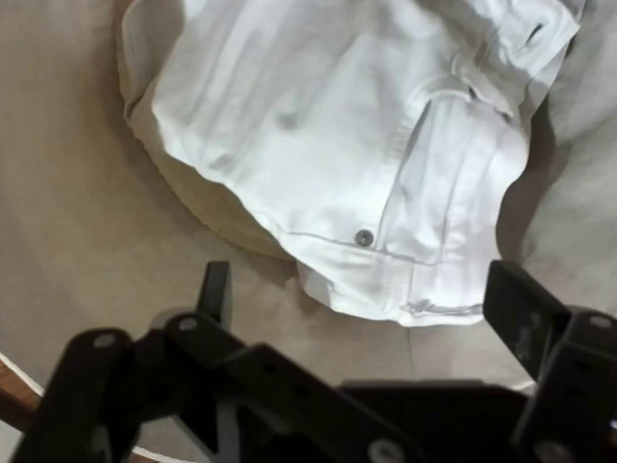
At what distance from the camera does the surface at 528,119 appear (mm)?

approximately 293 millimetres

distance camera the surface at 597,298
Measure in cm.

approximately 24.2 centimetres

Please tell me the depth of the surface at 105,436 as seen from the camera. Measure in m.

approximately 0.081 metres

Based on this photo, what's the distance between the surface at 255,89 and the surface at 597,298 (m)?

approximately 0.207 metres

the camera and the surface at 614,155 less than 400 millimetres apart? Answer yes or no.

yes

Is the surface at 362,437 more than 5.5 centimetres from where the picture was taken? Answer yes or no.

yes

